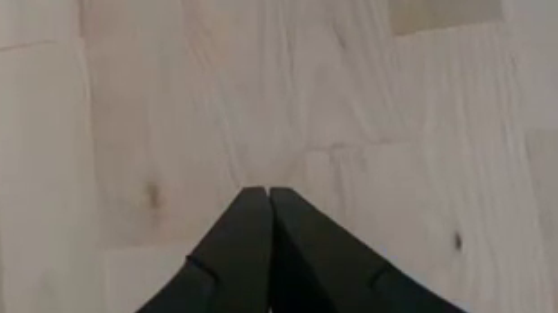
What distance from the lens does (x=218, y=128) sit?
0.261m

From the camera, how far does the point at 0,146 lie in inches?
10.22

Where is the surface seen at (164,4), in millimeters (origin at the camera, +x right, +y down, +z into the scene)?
(-54, -71, 264)

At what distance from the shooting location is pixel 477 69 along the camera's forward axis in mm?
263

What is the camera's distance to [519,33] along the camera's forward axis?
264mm

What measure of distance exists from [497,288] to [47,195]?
0.199 m

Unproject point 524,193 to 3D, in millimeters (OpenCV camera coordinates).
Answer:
(103, 15, 261)

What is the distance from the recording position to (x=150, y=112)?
26.1 cm

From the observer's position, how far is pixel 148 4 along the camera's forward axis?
264 mm

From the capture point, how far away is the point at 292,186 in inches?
10.23

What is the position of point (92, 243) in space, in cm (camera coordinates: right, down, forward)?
(-8.4, 3.9, 25.8)

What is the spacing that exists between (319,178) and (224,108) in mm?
52

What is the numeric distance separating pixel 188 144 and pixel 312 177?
0.057 meters

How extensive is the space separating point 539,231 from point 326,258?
209 mm

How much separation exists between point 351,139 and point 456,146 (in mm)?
45

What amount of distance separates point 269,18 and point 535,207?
0.140 m

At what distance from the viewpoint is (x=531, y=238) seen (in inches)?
10.22

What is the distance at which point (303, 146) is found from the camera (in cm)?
26.1
